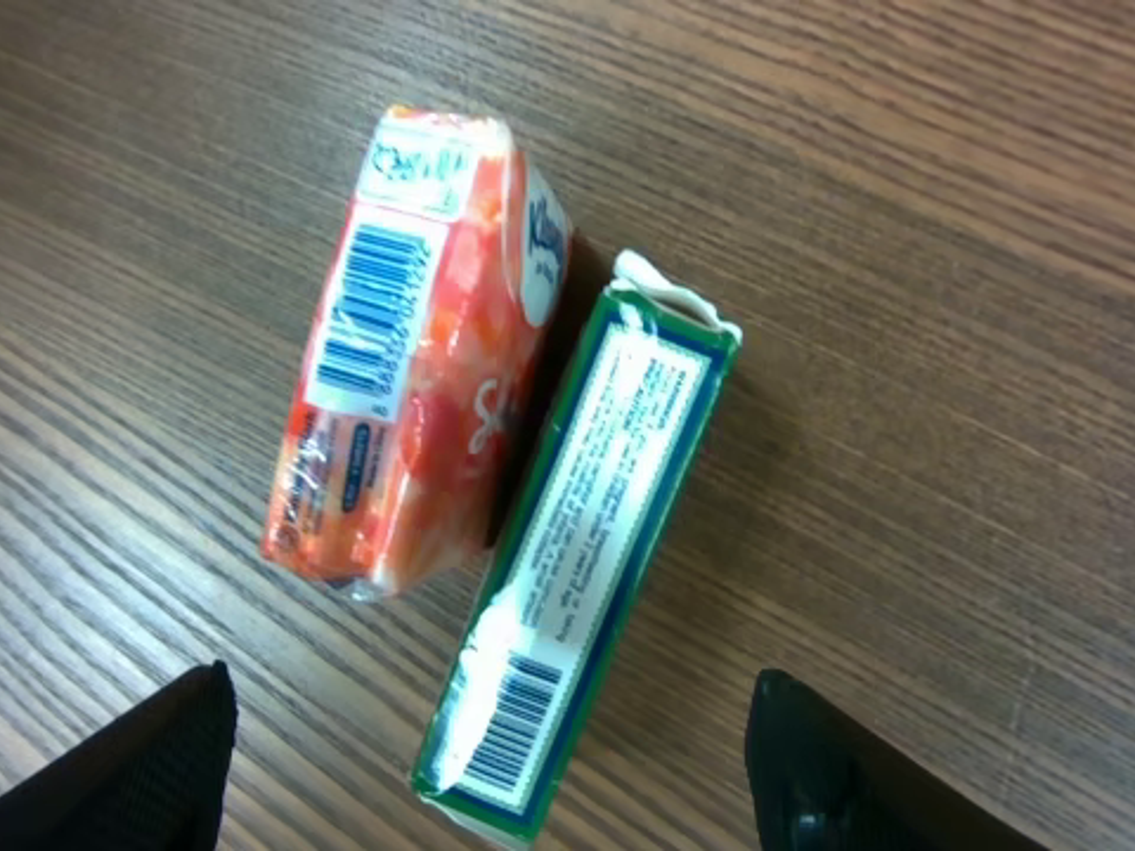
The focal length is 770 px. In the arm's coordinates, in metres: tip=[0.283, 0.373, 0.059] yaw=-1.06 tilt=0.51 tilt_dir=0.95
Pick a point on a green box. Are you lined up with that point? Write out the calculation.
Green box: at (582, 556)
Going straight down, the gripper lands at: (537, 637)
Error right in the image ≈ 0.008 m
Error up in the image ≈ 0.014 m
Image right, in the arm's axes = (cos(yaw), sin(yaw)) = (cos(-1.06), sin(-1.06)) = (0.489, -0.872)
Image up, in the arm's axes = (-sin(yaw), cos(yaw)) = (0.872, 0.489)
Move = error right · image right + error up · image up = 0.008 · (0.489, -0.872) + 0.014 · (0.872, 0.489) = (0.016, 0.000) m
New position = tip + move = (0.283, 0.373) + (0.016, 0.000) = (0.299, 0.373) m
Distance to move = √(0.016² + 0.000²) = 0.016 m
Lined up (within 0.02 m)? 0.016 < 0.02, so yes
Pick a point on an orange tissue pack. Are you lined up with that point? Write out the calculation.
Orange tissue pack: at (414, 355)
Going straight down, the gripper lands at: (537, 637)
Error right in the image ≈ -0.016 m
Error up in the image ≈ 0.046 m
Image right, in the arm's axes = (cos(yaw), sin(yaw)) = (cos(-1.06), sin(-1.06)) = (0.489, -0.872)
Image up, in the arm's axes = (-sin(yaw), cos(yaw)) = (0.872, 0.489)
Move = error right · image right + error up · image up = -0.016 · (0.489, -0.872) + 0.046 · (0.872, 0.489) = (0.032, 0.036) m
New position = tip + move = (0.283, 0.373) + (0.032, 0.036) = (0.315, 0.409) m
Distance to move = √(0.032² + 0.036²) = 0.048 m
Lined up (within 0.02 m)? 0.048 ≥ 0.02, so no
